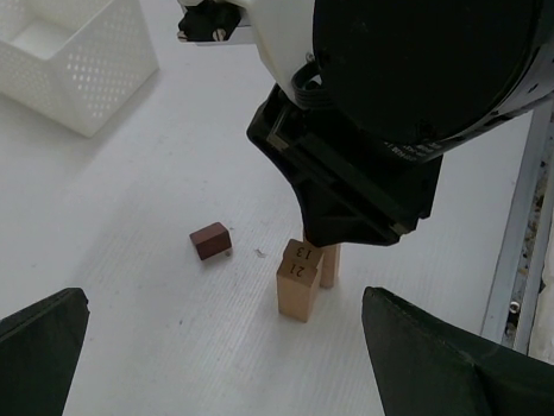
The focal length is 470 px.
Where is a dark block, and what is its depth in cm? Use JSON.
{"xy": [212, 241], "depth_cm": 38.5}
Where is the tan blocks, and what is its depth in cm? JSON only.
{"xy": [296, 278], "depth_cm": 30.4}
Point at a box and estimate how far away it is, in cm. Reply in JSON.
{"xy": [45, 39], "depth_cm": 55.0}
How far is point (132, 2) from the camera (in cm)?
43.5
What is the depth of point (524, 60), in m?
0.103
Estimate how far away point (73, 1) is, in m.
0.503
